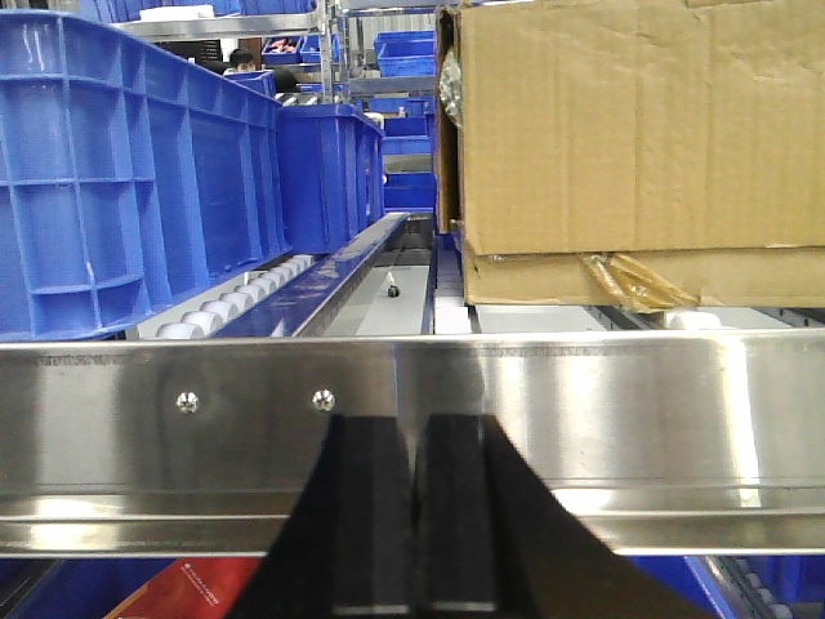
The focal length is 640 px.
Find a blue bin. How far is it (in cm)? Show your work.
Location: (142, 199)
Endpoints: (143, 43), (143, 317)
Span in the image = 317 - 43 = 274 px
Real span: about 15.8 cm
Depth = focal length * real span / span in the image = 640 * 15.8 / 274 = 36.9 cm
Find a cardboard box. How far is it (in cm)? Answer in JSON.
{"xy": [649, 129], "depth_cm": 39.4}
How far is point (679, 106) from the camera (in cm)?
39.0
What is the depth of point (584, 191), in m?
0.404
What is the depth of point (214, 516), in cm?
28.3
